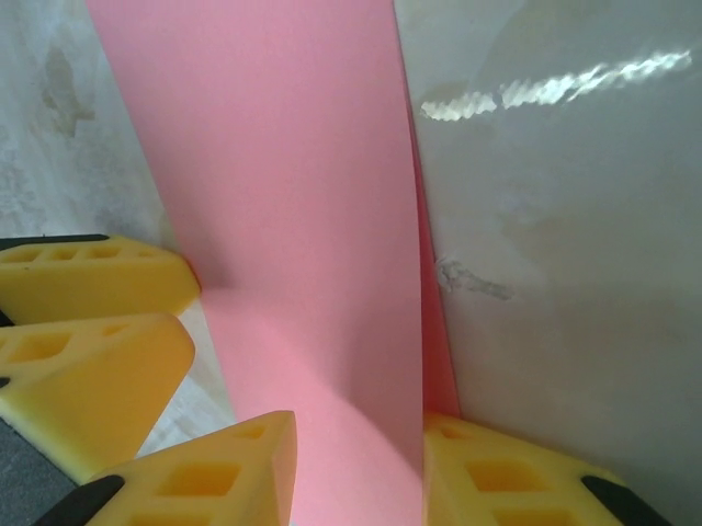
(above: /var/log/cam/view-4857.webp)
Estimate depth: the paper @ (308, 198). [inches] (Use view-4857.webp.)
4 inches

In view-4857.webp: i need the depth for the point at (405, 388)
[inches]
4 inches

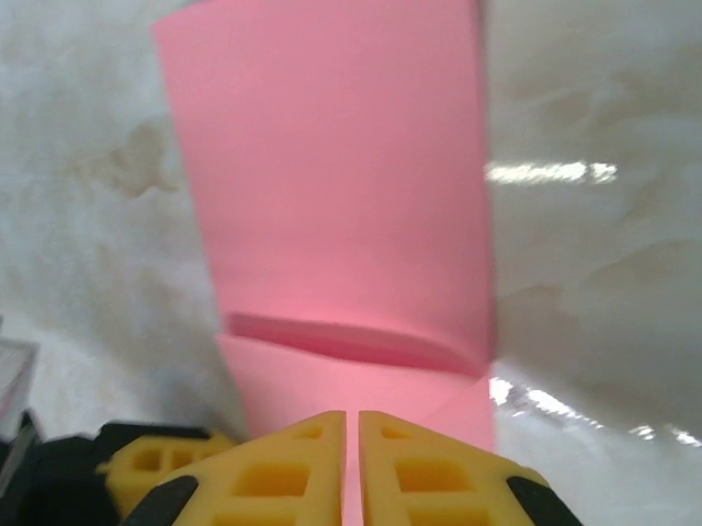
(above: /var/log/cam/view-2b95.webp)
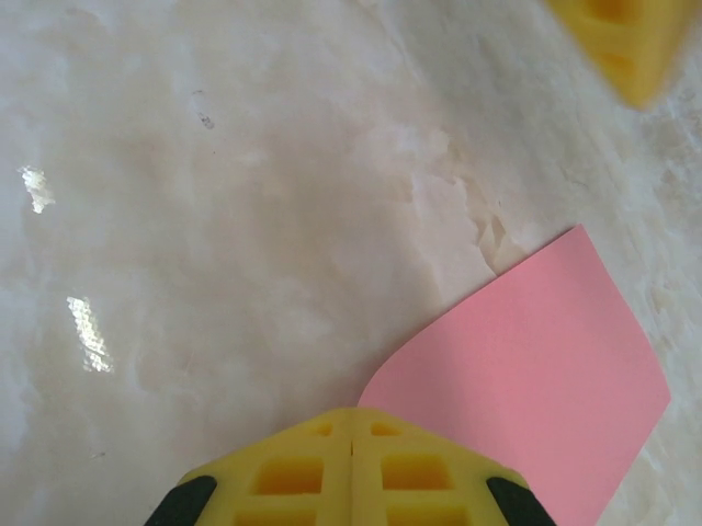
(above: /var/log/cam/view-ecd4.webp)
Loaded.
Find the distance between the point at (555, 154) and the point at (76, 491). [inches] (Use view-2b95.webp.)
6 inches

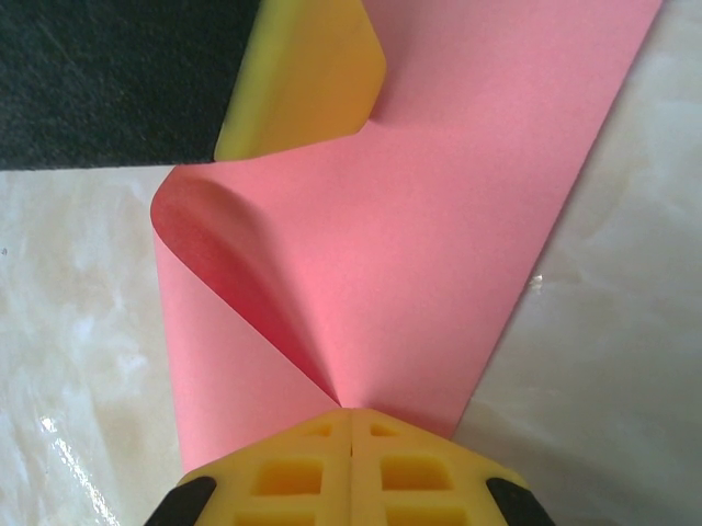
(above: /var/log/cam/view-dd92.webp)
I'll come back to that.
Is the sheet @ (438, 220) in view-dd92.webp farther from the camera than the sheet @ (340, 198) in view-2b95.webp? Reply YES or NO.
NO

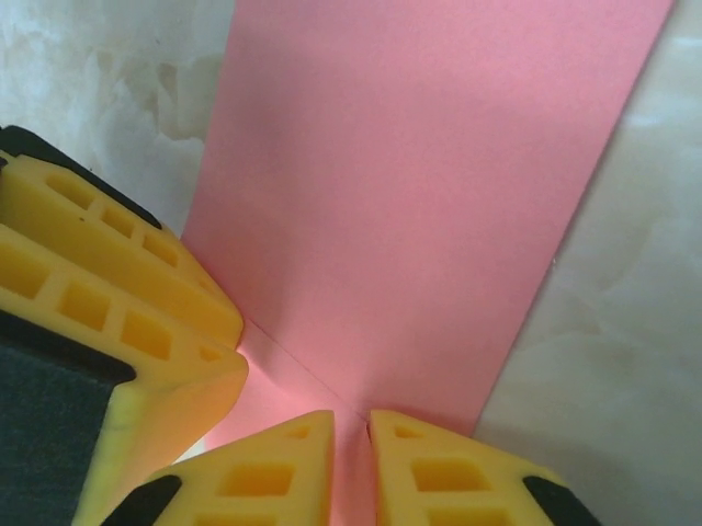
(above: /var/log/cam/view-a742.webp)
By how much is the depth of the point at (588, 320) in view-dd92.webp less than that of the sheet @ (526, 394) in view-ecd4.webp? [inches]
3 inches

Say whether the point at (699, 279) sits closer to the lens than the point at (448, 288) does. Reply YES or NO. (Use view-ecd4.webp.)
NO

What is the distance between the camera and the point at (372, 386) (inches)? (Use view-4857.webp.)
4 inches

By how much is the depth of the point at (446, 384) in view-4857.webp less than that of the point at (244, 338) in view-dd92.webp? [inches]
1 inch

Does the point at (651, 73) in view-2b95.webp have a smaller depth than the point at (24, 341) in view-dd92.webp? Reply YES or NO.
YES

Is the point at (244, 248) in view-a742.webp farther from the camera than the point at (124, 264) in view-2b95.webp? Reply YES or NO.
NO

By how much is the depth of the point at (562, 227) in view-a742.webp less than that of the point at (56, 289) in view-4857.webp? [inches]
2 inches

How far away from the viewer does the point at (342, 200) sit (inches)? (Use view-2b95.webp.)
5 inches

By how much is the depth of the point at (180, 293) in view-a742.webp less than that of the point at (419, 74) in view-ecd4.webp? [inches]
3 inches

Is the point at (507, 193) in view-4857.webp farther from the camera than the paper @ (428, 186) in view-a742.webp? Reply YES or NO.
NO

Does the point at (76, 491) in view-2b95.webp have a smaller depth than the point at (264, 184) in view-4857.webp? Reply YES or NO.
NO

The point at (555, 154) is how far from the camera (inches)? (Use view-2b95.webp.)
4 inches

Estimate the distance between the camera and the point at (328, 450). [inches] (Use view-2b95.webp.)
3 inches

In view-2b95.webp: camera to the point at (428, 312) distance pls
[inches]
4 inches

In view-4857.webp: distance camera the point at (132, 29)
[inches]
4 inches

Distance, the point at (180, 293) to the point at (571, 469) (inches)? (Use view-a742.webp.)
4 inches

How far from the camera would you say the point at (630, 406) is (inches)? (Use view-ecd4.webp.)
8 inches

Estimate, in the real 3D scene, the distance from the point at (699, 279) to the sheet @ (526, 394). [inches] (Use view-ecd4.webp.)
7 inches

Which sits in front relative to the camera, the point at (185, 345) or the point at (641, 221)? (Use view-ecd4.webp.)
The point at (185, 345)

